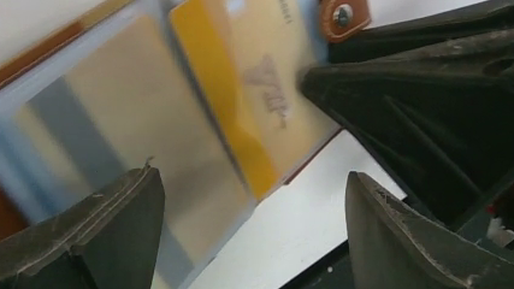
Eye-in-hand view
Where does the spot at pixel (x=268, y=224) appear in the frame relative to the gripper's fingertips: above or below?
Below

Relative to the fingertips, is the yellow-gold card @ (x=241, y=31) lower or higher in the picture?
Higher

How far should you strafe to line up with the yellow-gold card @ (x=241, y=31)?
Left by 0.2 inches

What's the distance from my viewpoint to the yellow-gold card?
Around 7.6 inches

